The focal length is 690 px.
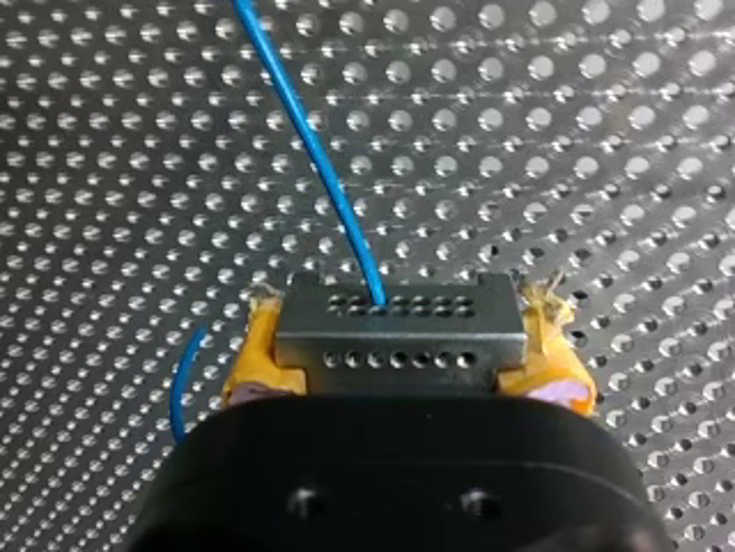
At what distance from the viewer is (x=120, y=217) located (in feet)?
1.23

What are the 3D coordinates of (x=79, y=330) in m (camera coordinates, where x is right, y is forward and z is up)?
(-0.170, 0.416, -0.032)

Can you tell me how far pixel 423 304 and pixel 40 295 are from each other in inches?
13.78

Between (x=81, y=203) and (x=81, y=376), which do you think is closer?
(x=81, y=203)

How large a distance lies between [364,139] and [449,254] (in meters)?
0.07

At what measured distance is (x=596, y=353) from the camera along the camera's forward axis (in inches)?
12.34

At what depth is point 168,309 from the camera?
38.9 centimetres

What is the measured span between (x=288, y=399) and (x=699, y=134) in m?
0.24

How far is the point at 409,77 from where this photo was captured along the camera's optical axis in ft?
0.97

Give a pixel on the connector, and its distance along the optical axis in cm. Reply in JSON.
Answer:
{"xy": [396, 330], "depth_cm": 12.1}

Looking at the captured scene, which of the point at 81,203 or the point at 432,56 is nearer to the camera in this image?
the point at 432,56

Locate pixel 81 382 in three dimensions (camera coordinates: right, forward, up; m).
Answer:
(-0.176, 0.432, -0.066)

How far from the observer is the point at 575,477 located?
77mm

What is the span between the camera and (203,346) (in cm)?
39.1

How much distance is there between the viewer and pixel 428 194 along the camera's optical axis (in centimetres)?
31.2

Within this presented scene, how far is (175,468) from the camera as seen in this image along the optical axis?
8.2 centimetres

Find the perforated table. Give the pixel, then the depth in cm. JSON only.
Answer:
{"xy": [720, 139], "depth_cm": 26.4}

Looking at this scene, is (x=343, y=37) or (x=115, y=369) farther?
(x=115, y=369)

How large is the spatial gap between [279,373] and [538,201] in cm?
20.3
